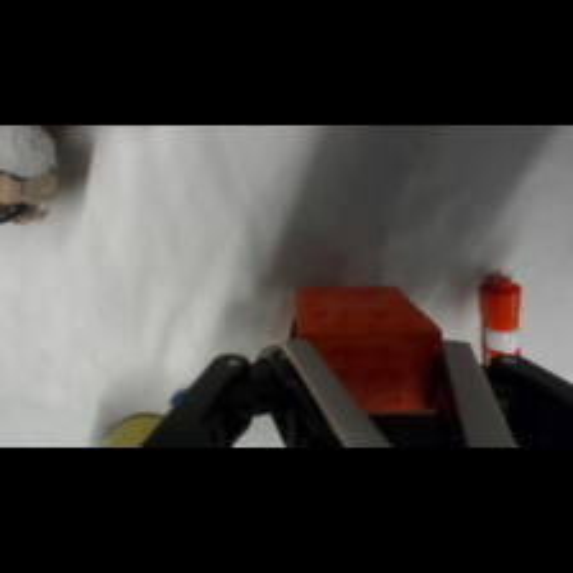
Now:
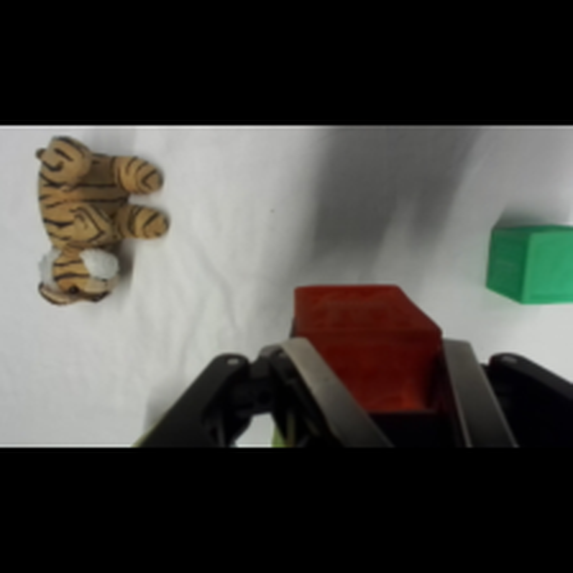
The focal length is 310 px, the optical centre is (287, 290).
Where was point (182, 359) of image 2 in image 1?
[164, 343]
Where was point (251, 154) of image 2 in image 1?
out of view
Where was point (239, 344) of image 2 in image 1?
[261, 331]
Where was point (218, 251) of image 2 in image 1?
[252, 167]
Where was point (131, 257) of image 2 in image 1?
[85, 155]
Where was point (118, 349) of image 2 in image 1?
[56, 314]
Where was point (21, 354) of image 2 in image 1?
out of view
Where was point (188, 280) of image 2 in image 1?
[189, 212]
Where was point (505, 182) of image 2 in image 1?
out of view
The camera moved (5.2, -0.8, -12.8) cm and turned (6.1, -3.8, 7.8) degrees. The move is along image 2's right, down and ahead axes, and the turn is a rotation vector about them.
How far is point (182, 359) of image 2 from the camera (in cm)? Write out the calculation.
Same point in image 1: (164, 343)
Lens distortion: small
Without the rotation = (164, 343) rotated by (-6.1, 3.8, -7.8) degrees = (195, 391)
Shift in y = 391 - 359 = 32 px
Pixels from centre = 391 - 290 = 101 px
Depth = (focal length × move down - pixels from centre × move ahead) / shift = (310 × (-0.8) - 101 × (-12.8)) / 32 = (-248 - (-1292.8)) / 32 = 1044.8 / 32 = 32.6 cm
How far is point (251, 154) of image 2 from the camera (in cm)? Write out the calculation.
Same point in image 1: out of view, so can't triangulate
Depth ≈ 27.4 cm
